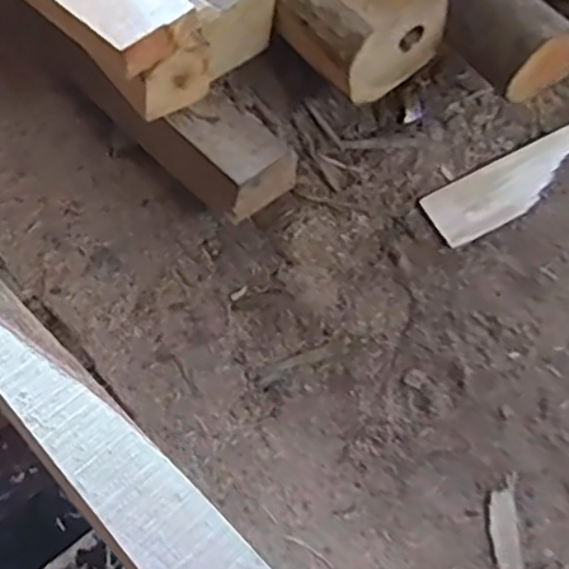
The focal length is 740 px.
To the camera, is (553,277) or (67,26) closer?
(67,26)

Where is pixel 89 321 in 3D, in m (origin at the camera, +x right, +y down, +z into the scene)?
(-0.461, 0.089, 1.708)

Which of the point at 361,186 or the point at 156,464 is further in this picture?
the point at 361,186

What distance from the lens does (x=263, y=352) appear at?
170.8 centimetres

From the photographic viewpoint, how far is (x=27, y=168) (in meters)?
2.034

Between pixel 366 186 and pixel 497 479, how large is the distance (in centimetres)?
69.4

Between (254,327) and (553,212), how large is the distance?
72.2 centimetres

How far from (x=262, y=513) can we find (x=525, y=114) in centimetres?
111.8

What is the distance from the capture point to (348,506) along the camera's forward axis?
1555 mm

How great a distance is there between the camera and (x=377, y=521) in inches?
60.94

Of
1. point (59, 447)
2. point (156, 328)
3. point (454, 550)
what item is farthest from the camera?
point (156, 328)

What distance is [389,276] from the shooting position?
5.749 feet

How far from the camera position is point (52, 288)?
1744 millimetres

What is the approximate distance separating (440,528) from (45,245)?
43.33 inches

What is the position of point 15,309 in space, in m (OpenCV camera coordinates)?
(-0.271, 0.025, 0.719)

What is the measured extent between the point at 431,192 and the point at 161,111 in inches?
28.39

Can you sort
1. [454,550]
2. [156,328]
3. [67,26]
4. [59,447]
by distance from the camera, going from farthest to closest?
[156,328] > [454,550] > [67,26] > [59,447]

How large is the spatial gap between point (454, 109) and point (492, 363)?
0.600 metres

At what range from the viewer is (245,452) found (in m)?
1.590

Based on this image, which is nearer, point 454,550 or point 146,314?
point 454,550

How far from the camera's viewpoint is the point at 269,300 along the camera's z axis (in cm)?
174.7

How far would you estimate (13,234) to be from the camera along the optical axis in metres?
1.801

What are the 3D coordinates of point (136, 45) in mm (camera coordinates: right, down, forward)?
(-229, -370, 1120)
